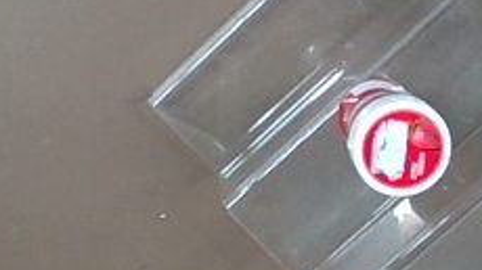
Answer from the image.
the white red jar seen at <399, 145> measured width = 49 millimeters
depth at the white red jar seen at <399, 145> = 410 millimeters
